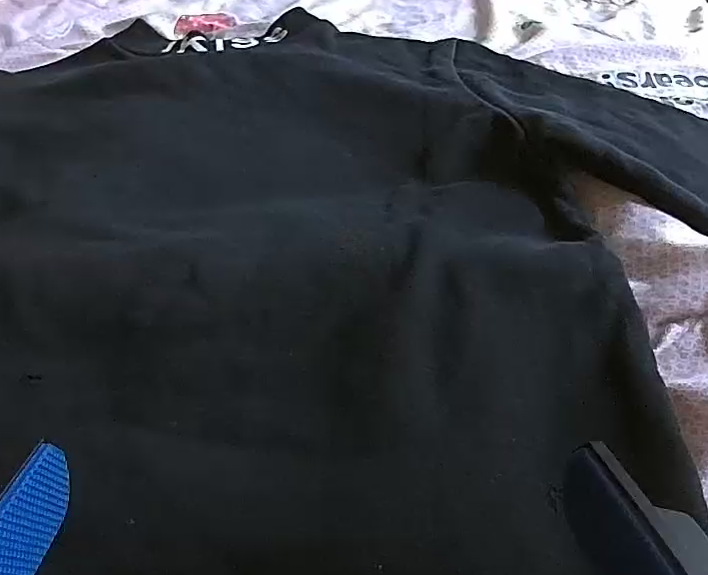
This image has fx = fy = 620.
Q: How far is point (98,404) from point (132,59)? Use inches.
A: 12.0 inches
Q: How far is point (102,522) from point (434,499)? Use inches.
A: 4.1 inches
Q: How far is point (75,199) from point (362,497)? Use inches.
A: 8.7 inches
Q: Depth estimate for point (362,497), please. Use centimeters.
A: Around 17.7 centimeters.
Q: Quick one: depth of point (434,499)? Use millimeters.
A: 176 millimeters, roughly.
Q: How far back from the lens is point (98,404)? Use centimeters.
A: Roughly 20.3 centimeters from the viewpoint.
